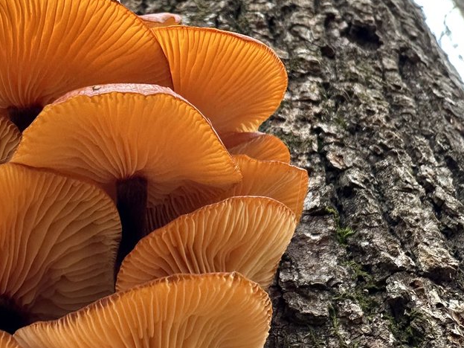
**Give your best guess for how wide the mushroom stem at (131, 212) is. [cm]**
approximately 0.6 centimetres

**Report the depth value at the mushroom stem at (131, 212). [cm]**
approximately 18.8 centimetres

